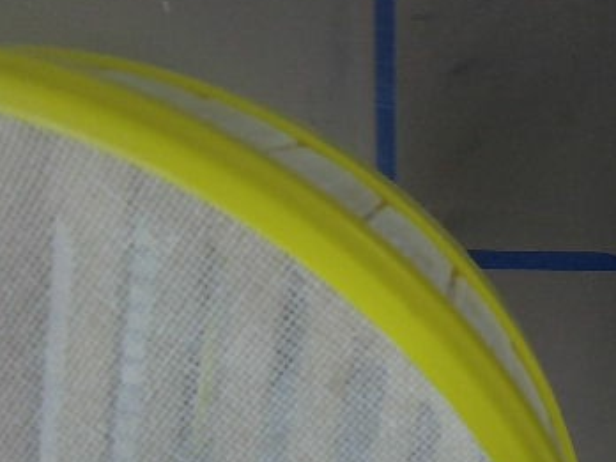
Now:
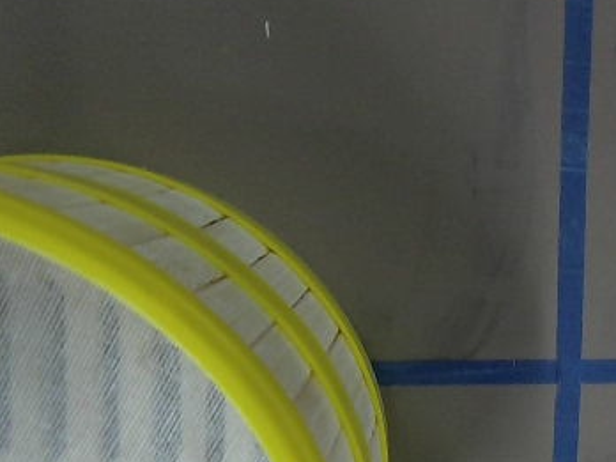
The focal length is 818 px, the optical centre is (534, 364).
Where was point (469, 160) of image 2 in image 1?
[309, 97]
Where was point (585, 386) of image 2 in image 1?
hidden
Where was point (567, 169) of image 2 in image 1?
[380, 104]
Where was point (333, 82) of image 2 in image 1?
[211, 40]
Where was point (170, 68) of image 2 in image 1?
[99, 30]
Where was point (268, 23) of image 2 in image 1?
out of view
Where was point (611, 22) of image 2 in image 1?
out of view
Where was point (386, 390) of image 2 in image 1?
hidden
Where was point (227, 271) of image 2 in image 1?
moved
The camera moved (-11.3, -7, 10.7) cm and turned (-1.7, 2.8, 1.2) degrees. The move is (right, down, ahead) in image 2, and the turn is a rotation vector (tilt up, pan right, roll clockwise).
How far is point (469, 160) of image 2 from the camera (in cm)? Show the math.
Same point in image 1: (309, 97)
Lens distortion: small
Corrected for the turn = (309, 97) rotated by (1.7, -2.8, -1.2) degrees = (257, 71)
Disparity in x = 257 - 469 = -212 px
Pixels from centre = 257 - 534 = -277 px
Depth = (focal length * move right - pixels from centre * move ahead) / disparity = (818 * (-11.3) - (-277) * 10.7) / (-212) = (-9243.4 - (-2963.9)) / (-212) = -6279.5 / (-212) = 29.6 cm
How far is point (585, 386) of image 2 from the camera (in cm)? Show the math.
Same point in image 1: hidden, so can't triangulate
Depth by eye: about 32.1 cm
